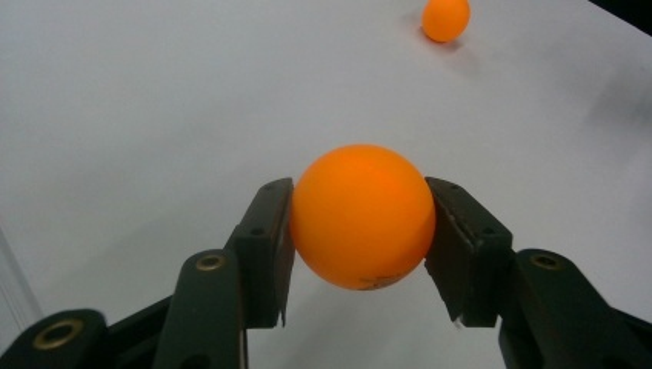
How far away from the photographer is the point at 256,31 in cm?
26.0

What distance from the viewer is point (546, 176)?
0.240m

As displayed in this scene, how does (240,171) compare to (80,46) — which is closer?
(240,171)

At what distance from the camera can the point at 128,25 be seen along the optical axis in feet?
0.775

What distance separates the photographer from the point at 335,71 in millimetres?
253

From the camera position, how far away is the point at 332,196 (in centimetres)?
7.0

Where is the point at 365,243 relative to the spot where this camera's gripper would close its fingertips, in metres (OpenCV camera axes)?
(-0.002, 0.005, -0.044)

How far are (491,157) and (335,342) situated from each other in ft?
0.553

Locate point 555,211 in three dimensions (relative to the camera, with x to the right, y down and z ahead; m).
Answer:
(0.155, 0.018, 0.224)

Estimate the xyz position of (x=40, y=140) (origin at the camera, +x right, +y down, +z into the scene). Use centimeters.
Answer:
(-15.4, -2.4, 17.8)

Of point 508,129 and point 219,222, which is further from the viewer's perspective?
point 508,129

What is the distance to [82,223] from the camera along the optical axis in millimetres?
160

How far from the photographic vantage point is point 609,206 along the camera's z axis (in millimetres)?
237

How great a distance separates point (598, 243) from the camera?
0.712ft

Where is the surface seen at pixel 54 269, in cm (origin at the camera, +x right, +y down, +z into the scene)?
(-12.1, 3.8, 14.7)

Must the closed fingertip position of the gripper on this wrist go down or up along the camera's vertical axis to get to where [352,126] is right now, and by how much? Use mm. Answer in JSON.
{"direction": "up", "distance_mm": 47}

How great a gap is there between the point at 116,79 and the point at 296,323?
0.609ft

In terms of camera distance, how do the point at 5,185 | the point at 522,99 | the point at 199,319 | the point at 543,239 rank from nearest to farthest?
the point at 199,319
the point at 5,185
the point at 543,239
the point at 522,99

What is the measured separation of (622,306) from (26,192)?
329 mm

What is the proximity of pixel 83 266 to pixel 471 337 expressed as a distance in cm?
18.8

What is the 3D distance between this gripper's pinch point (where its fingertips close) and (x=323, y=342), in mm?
77

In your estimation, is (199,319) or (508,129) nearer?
(199,319)

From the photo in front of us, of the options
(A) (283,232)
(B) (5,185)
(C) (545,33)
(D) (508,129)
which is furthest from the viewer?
(C) (545,33)

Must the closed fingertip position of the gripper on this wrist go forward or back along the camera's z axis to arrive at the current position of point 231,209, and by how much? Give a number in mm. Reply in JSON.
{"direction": "forward", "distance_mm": 65}

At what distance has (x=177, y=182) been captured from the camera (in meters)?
0.181

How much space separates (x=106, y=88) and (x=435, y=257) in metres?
0.217

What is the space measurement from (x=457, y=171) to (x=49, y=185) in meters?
0.235
